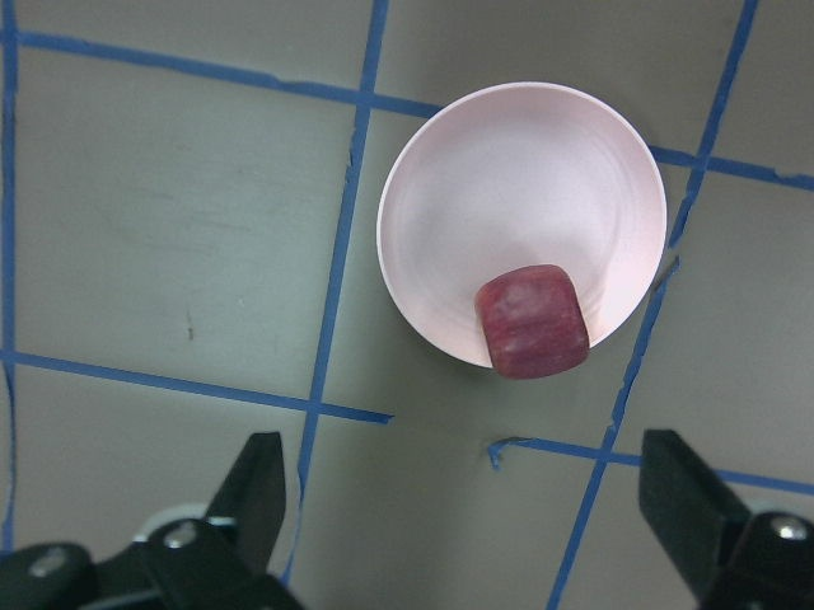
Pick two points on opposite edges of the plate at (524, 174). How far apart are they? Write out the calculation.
Actual size ≈ 19.4 cm
Opposite edges: (378, 249), (662, 192)
Size in the image = √((662 − 378)² + (249 − 192)²) = 290 px
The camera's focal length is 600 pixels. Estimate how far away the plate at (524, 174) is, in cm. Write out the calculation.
Distance from the camera = focal length × actual size / size in the image = 600 × 19.4 / 290 = 40.1 cm
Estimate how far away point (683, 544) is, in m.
0.12
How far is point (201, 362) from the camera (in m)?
0.46
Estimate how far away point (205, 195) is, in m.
0.42
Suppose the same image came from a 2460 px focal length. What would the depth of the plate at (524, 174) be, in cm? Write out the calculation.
Distance from the camera = focal length × actual size / size in the image = 2460 × 19.4 / 290 = 164.6 cm
